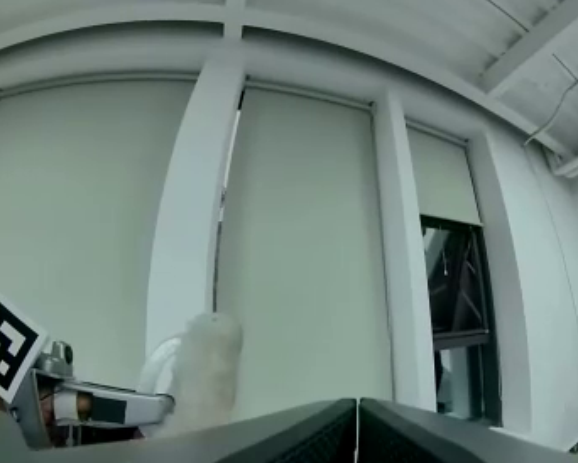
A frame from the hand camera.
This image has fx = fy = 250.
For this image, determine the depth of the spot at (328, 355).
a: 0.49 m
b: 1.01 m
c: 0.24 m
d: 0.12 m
b
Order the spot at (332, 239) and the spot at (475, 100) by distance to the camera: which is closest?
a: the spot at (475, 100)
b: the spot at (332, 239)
b
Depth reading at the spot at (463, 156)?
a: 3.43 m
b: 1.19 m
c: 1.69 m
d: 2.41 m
c
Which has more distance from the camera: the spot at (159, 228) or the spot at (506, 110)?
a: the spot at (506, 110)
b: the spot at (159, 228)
a
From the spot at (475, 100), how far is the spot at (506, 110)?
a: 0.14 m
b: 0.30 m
b
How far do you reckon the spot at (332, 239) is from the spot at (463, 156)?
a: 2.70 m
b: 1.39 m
b
